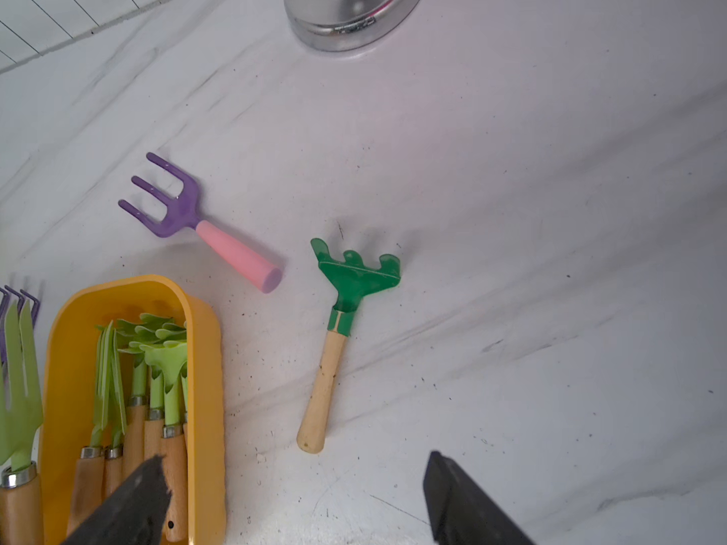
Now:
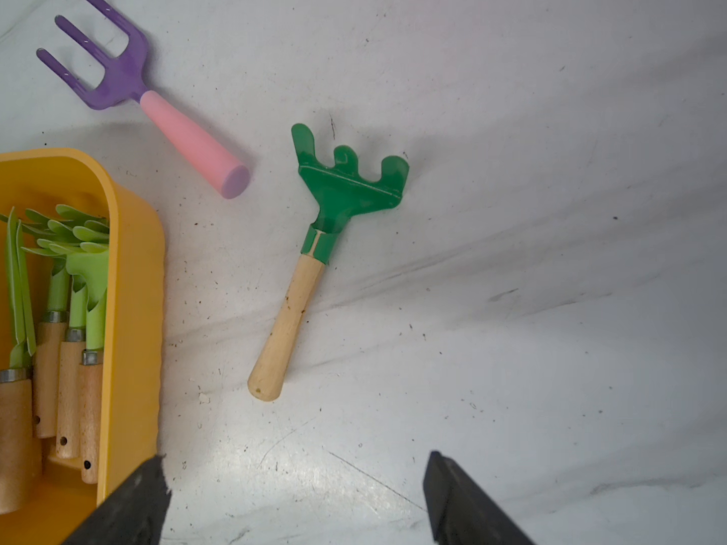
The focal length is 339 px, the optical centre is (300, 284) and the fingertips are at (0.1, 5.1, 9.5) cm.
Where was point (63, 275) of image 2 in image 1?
[142, 367]
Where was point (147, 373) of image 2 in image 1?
[216, 440]
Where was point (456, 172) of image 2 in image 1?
[439, 254]
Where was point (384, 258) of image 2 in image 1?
[393, 326]
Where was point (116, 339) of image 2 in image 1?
[195, 411]
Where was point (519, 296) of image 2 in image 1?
[505, 345]
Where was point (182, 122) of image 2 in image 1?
[227, 240]
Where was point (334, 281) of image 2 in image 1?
[356, 348]
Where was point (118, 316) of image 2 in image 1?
[196, 393]
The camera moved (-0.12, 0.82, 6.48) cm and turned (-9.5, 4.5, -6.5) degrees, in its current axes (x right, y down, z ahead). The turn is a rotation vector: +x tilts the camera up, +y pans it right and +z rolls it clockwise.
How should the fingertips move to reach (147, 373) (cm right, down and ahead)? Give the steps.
Same point in image 1: (216, 440)
Lens distortion: small
With the camera's turn undone = (216, 440) rotated by (9.5, -4.5, 6.5) degrees = (179, 368)
Disparity in x = 179 - 147 = 32 px
Pixels from centre = 179 - 300 = -121 px
Depth = (focal length * move right - pixels from centre * move ahead) / disparity = (339 * (-0.12) - (-121) * 6.48) / 32 = (-40.68 - (-784.08)) / 32 = 743.4 / 32 = 23.2 cm
Right of the camera: about -10.5 cm
Down from the camera: about 5.7 cm
From the fingertips = (right, down, depth) - fingertips = (-10.5, 5.7, 23.2) - (0.1, 5.1, 9.5) = (-10.6, 0.6, 13.7) cm
If I closed now, would that point be between the fingertips? no
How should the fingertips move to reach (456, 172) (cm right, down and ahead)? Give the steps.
Same point in image 1: (439, 254)
Lens distortion: small, but non-square pixels can throw off triangulation
Depth: about 20.9 cm
Right of the camera: about 9.7 cm
Down from the camera: about -6.4 cm
From the fingertips = (right, down, depth) - fingertips = (9.7, -6.4, 20.9) - (0.1, 5.1, 9.5) = (9.6, -11.5, 11.4) cm
If I closed now, would that point be between the fingertips? no
